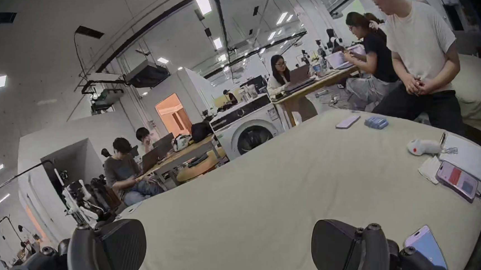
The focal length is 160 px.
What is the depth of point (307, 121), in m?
1.00
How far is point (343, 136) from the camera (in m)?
0.60
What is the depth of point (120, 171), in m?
1.65
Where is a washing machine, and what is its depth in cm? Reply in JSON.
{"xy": [253, 122], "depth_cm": 137.4}
